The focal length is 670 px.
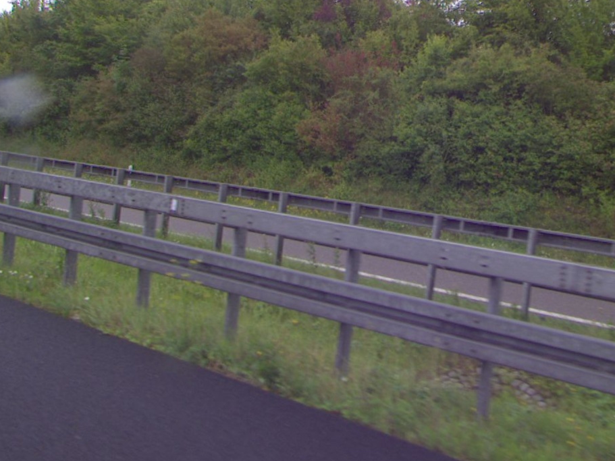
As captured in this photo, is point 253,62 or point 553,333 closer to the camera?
point 553,333

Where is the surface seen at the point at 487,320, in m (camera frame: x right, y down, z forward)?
(2.19, 1.06, 7.92)

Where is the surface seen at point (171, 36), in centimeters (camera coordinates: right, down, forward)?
(-664, -930, 3425)

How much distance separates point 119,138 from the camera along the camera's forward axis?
3590 centimetres

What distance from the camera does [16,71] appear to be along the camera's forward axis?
4516 cm

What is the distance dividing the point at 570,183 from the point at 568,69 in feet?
12.7

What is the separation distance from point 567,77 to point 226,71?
1644 cm

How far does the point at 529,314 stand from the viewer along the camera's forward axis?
7.89m

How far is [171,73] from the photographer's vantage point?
110 feet

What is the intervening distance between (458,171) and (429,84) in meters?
3.64

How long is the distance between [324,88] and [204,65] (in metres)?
5.74

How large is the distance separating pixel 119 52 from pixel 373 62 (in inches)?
701

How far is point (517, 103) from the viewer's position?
22.6 meters

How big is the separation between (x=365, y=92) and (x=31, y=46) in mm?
30341

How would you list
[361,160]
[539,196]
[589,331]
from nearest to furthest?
1. [589,331]
2. [539,196]
3. [361,160]

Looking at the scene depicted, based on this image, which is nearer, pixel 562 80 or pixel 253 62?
pixel 562 80

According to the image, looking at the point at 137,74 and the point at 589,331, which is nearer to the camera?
the point at 589,331

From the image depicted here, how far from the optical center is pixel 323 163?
2725cm

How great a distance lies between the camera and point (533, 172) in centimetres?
2178

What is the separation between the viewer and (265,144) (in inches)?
1154

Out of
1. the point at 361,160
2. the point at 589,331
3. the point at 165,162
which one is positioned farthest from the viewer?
the point at 165,162

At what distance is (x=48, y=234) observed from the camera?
782cm

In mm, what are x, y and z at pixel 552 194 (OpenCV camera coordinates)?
(8310, -1155, 21599)
